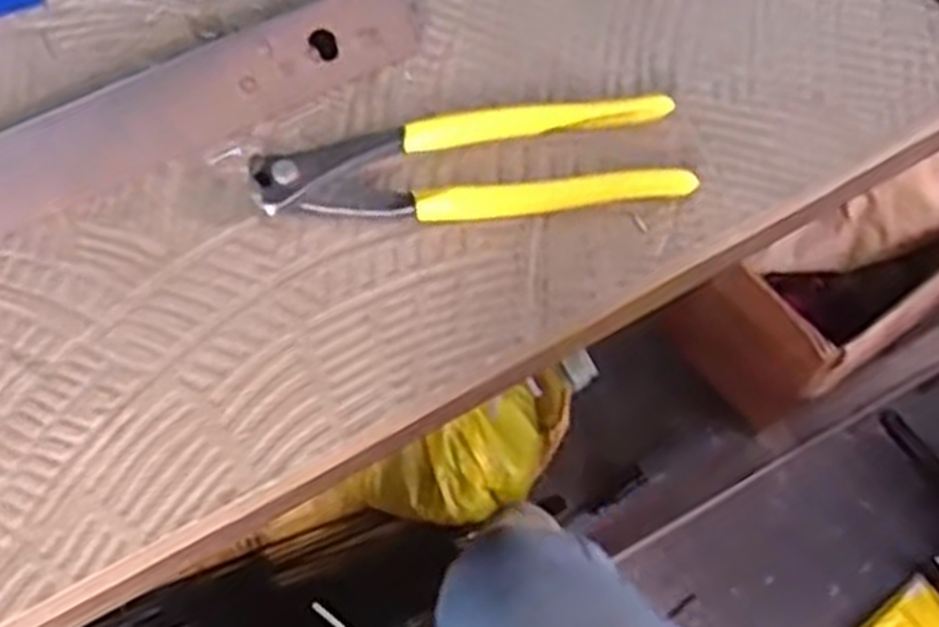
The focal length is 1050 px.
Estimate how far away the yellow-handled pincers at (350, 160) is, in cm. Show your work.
Edge pixels: (248, 160), (672, 112)
Actual span ~ 16.6 cm
Span in the image = sqrt((672 - 248)**2 + (160 - 112)**2) = 427 px
Distance = focal length * actual span / span in the image = 1050 * 16.6 / 427 = 40.8 cm
